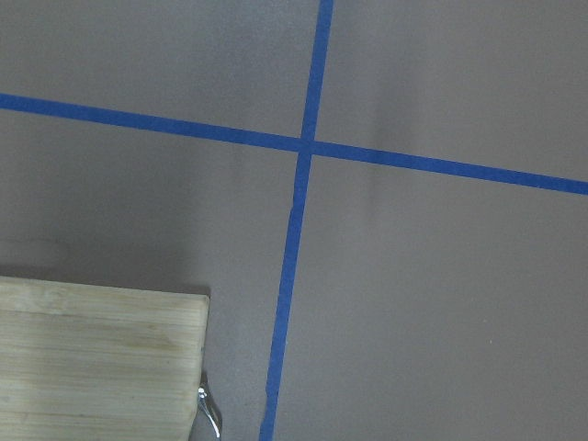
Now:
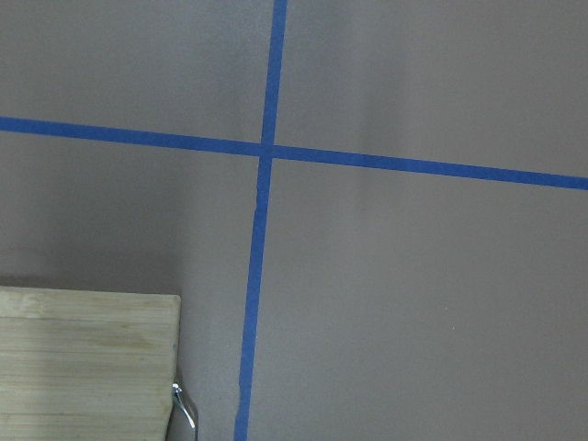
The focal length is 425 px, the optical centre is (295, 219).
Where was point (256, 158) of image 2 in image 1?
[295, 154]
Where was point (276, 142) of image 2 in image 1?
[315, 138]
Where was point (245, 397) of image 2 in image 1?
[272, 404]
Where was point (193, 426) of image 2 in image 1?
[217, 433]
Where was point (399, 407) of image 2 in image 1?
[430, 420]
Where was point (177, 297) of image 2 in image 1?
[206, 297]
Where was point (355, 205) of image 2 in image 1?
[396, 208]
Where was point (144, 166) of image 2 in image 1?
[176, 158]
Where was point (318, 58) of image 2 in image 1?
[365, 49]
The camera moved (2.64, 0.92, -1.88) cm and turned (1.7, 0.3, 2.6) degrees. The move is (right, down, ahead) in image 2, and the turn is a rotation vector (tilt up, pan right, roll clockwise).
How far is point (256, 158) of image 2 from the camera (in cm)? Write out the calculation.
Same point in image 1: (295, 154)
Lens distortion: small
With the camera's turn undone = (295, 154) rotated by (-1.7, -0.3, -2.6) degrees = (290, 167)
Shift in x = 290 - 256 = 34 px
Pixels from centre = 290 - 295 = -5 px
Depth = (focal length * move right - pixels from centre * move ahead) / shift = (425 * 2.64 - (-5) * (-1.88)) / 34 = (1122 - 9.4) / 34 = 1112.6 / 34 = 32.7 cm
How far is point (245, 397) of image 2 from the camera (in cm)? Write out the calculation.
Same point in image 1: (272, 404)
Lens distortion: small
With the camera's turn undone = (272, 404) rotated by (-1.7, -0.3, -2.6) degrees = (278, 420)
Shift in x = 278 - 245 = 33 px
Pixels from centre = 278 - 295 = -17 px
Depth = (focal length * move right - pixels from centre * move ahead) / shift = (425 * 2.64 - (-17) * (-1.88)) / 33 = (1122 - 31.96) / 33 = 1090.04 / 33 = 33.0 cm
